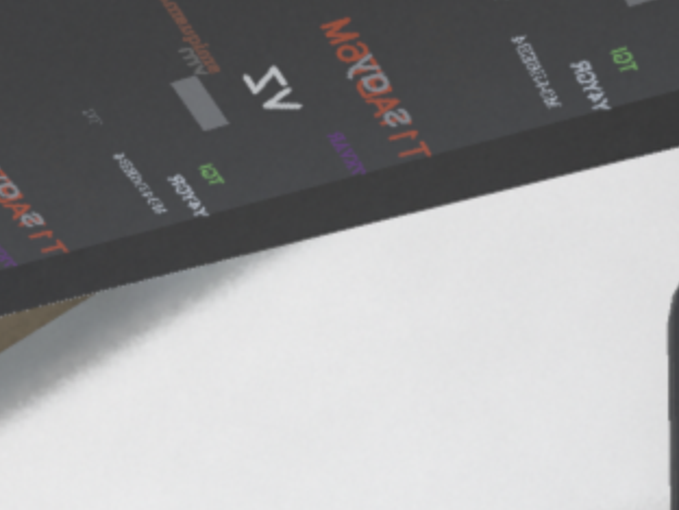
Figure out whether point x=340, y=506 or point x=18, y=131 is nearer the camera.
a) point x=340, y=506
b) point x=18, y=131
b

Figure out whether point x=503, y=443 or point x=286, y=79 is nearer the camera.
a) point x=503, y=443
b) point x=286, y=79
b

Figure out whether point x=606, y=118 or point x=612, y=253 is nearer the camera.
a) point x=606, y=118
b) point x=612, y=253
a

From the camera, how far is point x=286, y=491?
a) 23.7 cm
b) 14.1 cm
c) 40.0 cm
c

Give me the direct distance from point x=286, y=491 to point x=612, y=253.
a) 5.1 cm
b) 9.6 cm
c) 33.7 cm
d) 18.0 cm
b

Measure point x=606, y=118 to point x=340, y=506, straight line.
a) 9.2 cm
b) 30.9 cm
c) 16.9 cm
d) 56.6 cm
c

